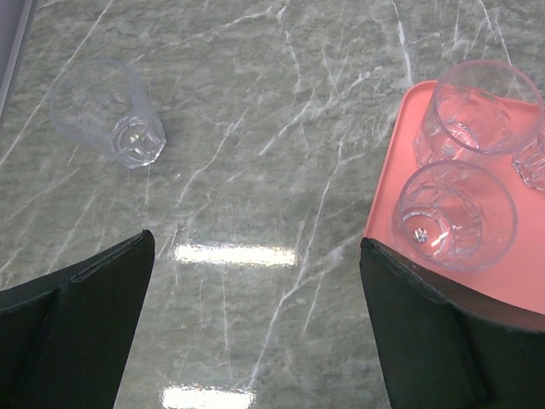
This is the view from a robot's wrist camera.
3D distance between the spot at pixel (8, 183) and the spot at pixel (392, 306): 45 cm
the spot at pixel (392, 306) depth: 11 cm
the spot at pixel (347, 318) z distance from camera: 34 cm
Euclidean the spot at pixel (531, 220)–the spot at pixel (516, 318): 34 cm
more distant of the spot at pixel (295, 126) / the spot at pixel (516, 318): The spot at pixel (295, 126)
